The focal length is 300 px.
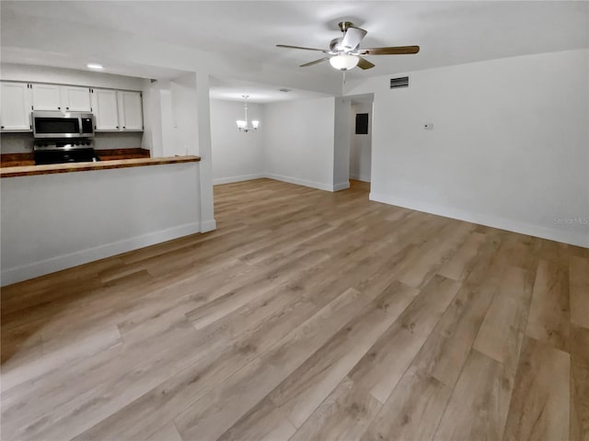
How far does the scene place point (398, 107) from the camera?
563 centimetres

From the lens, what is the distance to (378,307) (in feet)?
8.29

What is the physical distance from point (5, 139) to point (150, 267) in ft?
15.3

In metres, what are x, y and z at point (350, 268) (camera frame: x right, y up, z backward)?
(0.60, -0.52, -3.22)

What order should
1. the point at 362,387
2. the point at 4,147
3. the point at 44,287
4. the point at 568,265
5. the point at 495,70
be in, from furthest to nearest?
the point at 4,147 → the point at 495,70 → the point at 568,265 → the point at 44,287 → the point at 362,387

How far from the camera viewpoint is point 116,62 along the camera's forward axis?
10.8ft

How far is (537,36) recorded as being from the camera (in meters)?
3.39

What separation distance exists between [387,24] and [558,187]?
10.7 feet

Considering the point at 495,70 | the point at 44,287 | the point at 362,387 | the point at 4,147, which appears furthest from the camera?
the point at 4,147

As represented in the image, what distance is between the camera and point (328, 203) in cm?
607

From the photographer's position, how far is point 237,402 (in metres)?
1.63

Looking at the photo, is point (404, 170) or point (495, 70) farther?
point (404, 170)

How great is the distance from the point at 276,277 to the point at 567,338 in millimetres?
2349

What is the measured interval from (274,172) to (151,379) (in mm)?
7336

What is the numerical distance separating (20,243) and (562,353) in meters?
4.61

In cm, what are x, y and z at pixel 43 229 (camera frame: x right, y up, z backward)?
(-254, -9, -304)

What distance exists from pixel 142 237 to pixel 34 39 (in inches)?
87.3

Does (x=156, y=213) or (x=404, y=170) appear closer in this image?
(x=156, y=213)

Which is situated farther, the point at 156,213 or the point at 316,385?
the point at 156,213

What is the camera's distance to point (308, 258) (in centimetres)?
348

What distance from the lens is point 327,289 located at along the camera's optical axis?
280cm

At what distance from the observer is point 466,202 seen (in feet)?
16.5

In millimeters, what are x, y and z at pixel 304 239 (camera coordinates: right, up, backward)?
(133, -259, -4109)
